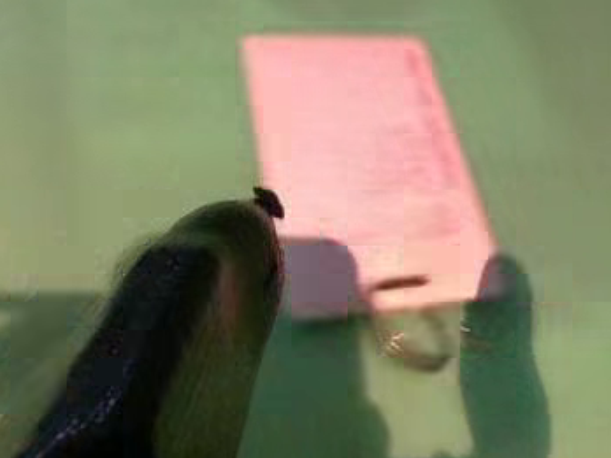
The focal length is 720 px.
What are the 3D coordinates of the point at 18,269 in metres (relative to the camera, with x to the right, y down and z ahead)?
(-0.057, 0.008, 0.155)

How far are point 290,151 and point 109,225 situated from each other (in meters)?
0.04

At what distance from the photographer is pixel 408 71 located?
19.4cm

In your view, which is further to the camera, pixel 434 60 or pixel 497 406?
pixel 434 60

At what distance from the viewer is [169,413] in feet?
0.22

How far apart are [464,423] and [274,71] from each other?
0.10 m

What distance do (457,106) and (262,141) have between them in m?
0.06

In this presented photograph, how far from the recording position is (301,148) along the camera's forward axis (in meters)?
0.18

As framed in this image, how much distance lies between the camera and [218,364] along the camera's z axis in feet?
0.26

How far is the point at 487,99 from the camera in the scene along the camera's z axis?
0.20 m

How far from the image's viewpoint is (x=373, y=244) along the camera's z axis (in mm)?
168

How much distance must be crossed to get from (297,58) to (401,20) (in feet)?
0.12

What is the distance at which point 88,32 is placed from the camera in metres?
0.18

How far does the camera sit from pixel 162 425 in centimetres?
6.6

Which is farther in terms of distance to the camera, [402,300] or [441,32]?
[441,32]

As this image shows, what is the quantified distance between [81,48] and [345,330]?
95mm

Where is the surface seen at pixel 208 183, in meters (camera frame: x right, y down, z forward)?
(-0.022, -0.011, 0.171)

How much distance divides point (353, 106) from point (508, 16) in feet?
0.22

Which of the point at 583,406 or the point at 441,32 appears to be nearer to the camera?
the point at 583,406

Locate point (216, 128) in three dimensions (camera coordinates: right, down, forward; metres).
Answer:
(-0.021, -0.024, 0.177)

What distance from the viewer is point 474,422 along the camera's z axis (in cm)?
15.6
